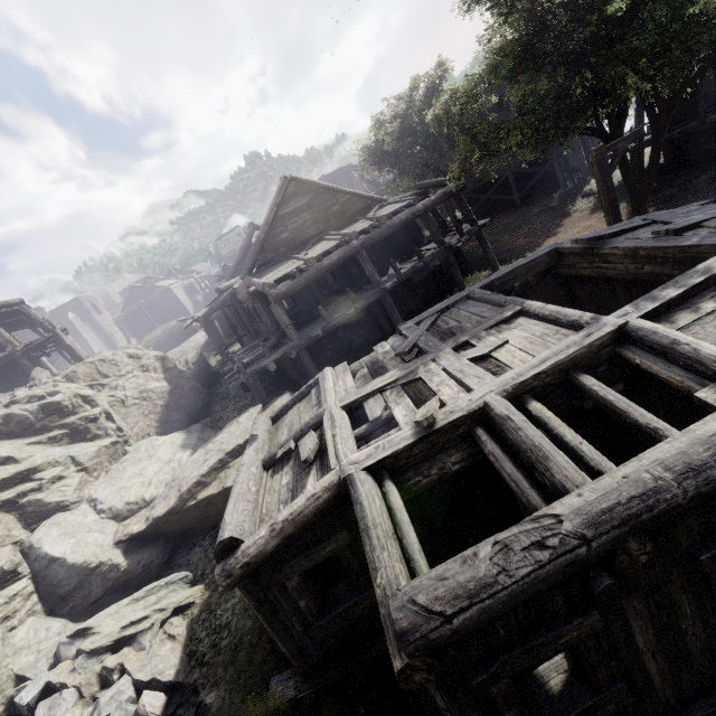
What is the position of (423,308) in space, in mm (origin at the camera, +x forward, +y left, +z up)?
(19328, -3533, 2688)

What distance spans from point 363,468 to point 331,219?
15.2 metres

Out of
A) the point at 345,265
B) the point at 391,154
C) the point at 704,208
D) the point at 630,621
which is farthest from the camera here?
the point at 391,154

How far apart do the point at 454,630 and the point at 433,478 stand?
2.18m

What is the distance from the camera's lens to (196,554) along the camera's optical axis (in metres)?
10.4

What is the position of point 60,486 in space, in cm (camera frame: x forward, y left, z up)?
(1154, 957, -413)

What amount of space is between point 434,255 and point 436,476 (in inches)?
555

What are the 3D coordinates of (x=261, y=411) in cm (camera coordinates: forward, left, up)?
(1286, 348, -191)

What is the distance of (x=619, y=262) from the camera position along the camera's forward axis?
299 inches

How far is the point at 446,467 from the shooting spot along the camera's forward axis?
515 centimetres

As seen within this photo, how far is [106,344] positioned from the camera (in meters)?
66.8

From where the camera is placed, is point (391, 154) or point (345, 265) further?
point (391, 154)

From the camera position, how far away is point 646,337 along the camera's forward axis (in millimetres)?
4770

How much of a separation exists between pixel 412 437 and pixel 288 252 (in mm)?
13915

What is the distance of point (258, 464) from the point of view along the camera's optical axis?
24.2ft

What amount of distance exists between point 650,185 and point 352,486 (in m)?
18.0

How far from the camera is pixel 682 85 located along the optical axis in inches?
496

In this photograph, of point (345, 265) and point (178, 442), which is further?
point (345, 265)

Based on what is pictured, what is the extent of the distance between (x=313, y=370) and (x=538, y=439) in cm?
1142

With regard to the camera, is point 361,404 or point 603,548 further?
point 361,404

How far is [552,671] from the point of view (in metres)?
3.95

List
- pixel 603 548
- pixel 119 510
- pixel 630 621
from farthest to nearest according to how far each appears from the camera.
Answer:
pixel 119 510
pixel 630 621
pixel 603 548

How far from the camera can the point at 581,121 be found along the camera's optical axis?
13.6 metres
